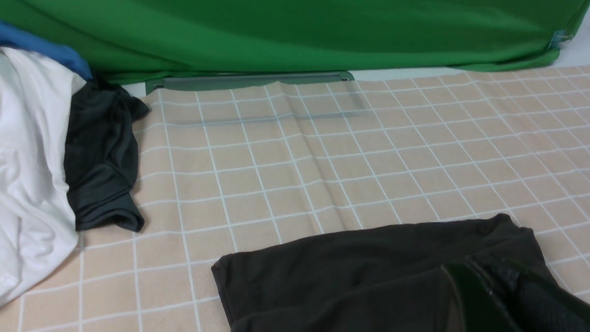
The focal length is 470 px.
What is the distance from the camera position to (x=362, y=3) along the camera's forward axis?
650mm

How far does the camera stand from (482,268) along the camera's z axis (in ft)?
0.356

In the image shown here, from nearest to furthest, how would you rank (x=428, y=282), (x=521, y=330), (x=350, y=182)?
(x=521, y=330)
(x=428, y=282)
(x=350, y=182)

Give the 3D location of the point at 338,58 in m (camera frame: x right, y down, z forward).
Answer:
(0.063, -0.158, 0.694)

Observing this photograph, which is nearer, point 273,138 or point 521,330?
point 521,330

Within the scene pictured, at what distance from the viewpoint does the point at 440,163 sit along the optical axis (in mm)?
594

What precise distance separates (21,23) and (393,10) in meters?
0.475

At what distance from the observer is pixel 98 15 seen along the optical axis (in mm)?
567

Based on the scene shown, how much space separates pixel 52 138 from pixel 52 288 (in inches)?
5.77

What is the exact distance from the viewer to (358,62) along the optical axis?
0.707 m

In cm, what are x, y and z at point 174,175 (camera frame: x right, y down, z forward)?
(-13.2, 1.1, 51.6)

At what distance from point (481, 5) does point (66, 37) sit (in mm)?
576

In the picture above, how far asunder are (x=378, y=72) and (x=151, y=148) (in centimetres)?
35.9

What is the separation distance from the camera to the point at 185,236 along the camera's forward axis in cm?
46.6

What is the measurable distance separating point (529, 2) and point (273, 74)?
1.350ft

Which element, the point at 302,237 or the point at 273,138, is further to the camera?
the point at 273,138

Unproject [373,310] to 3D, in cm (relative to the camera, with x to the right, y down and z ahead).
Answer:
(6.8, 12.4, 39.9)

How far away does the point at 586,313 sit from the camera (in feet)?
0.295

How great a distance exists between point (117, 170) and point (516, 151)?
1.650ft

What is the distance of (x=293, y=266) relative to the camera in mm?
450

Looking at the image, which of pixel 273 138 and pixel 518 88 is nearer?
pixel 273 138

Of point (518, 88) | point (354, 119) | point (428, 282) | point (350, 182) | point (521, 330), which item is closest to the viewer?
point (521, 330)

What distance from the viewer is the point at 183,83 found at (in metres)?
0.631
